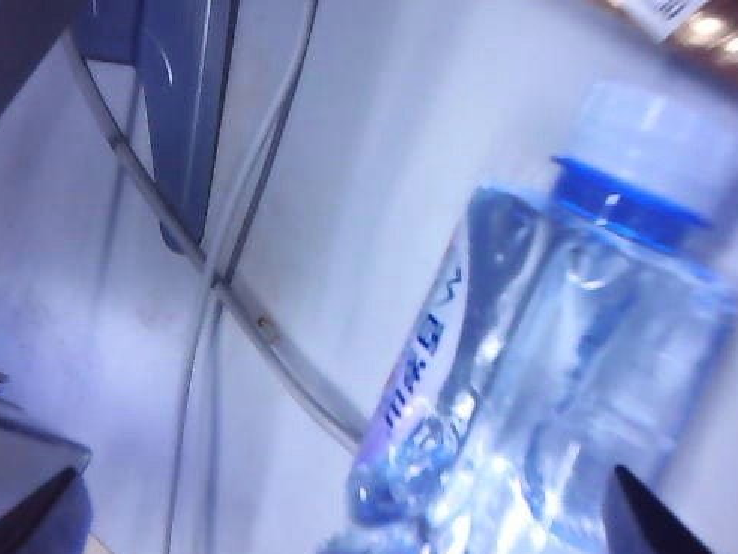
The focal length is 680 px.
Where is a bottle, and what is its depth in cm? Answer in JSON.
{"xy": [572, 328], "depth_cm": 14.3}
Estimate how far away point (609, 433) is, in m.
0.15
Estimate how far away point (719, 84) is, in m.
0.15
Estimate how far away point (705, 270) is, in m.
0.15
